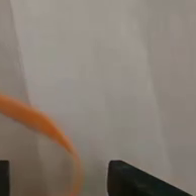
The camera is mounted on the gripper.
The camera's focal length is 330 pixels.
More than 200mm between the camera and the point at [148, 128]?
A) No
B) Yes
A
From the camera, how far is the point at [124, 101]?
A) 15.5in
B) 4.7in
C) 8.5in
B
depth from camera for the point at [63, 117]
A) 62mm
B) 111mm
B
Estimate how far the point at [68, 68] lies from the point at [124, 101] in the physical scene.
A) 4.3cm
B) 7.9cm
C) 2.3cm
C
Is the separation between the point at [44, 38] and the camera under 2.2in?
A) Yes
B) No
B
